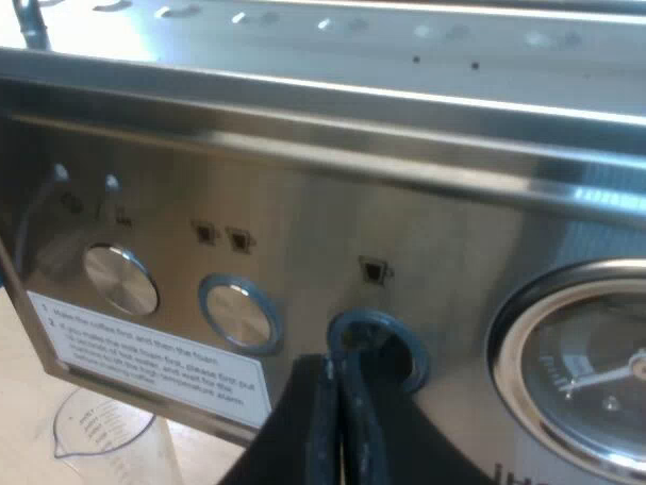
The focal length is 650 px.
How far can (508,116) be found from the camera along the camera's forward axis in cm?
8.6

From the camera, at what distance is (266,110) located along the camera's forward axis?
0.335 feet

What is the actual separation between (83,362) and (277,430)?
104mm

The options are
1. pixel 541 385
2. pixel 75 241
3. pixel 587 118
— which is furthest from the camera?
pixel 75 241

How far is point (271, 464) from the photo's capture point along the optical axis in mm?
79

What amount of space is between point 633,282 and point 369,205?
3.9 cm

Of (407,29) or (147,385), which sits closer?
(407,29)

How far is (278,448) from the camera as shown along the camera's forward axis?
0.083 metres

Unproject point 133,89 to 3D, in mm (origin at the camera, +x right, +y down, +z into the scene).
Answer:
(-32, -26, 112)

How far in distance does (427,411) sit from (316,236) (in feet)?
0.136

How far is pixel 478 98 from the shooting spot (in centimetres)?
8.9

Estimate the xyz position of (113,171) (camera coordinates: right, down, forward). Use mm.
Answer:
(-40, -13, 125)

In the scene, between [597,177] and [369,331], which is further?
[369,331]

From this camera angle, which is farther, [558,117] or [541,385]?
[541,385]

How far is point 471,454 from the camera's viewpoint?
126mm

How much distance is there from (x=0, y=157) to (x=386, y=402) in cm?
9.8

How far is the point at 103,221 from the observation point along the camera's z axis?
0.135 meters

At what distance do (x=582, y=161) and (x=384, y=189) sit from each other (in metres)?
0.029

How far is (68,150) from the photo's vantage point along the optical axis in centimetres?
12.7

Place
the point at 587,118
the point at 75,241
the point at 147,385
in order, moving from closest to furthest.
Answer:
1. the point at 587,118
2. the point at 75,241
3. the point at 147,385

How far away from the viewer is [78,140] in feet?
0.408

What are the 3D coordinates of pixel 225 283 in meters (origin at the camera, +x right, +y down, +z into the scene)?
(-0.019, 0.008, 0.129)

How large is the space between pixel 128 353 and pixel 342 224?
0.081 m
